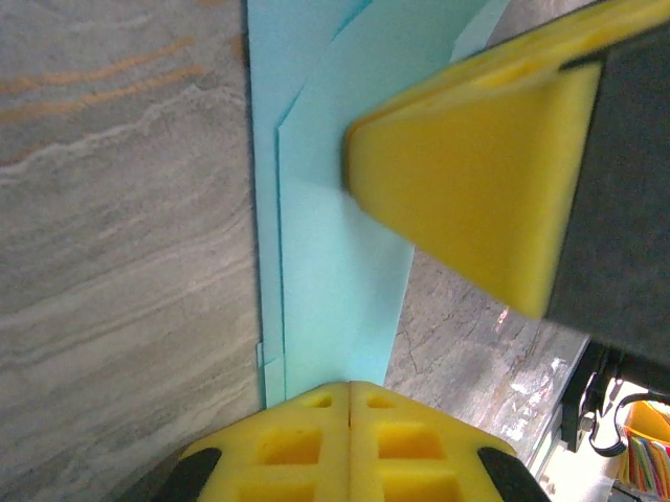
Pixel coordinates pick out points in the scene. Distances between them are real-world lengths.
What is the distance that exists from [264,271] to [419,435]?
0.128 ft

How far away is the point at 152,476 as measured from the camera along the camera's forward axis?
64 mm

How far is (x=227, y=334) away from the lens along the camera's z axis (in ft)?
0.226

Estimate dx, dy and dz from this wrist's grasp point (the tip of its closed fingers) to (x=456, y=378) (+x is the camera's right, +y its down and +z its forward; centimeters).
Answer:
(3.9, 0.9, 4.8)

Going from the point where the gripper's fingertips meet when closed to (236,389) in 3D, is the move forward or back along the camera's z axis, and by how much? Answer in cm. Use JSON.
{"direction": "back", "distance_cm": 2.0}

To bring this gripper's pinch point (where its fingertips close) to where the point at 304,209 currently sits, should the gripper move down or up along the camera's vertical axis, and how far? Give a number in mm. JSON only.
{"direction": "up", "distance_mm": 43}

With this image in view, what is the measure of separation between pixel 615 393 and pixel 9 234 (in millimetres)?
385

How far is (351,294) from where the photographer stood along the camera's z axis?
0.090 metres

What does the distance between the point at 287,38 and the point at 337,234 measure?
36 mm

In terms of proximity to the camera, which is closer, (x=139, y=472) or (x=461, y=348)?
(x=139, y=472)

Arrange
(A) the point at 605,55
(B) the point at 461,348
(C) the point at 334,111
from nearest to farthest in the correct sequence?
(A) the point at 605,55 < (C) the point at 334,111 < (B) the point at 461,348

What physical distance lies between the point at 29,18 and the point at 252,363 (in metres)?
0.057

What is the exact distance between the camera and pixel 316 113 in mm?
72

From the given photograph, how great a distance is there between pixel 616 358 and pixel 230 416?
1.110 ft

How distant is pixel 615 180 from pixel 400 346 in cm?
7.0

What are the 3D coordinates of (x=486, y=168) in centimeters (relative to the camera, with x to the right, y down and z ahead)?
(2.0, -1.2, 5.7)

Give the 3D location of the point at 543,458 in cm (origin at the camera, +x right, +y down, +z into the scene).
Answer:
(13.6, 13.8, 27.1)

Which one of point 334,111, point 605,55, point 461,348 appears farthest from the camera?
point 461,348

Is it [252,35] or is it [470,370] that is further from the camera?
[470,370]

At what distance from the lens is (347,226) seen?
0.274 ft

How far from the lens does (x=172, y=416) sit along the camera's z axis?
6.5 cm

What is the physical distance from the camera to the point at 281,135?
6.7cm

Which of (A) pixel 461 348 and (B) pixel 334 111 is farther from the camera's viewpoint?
(A) pixel 461 348

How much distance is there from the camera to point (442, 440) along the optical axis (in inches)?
2.59

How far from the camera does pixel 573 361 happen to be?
0.898 ft

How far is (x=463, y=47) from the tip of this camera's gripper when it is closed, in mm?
89

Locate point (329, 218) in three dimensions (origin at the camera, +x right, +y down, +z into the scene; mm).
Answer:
(-2, -6, 80)
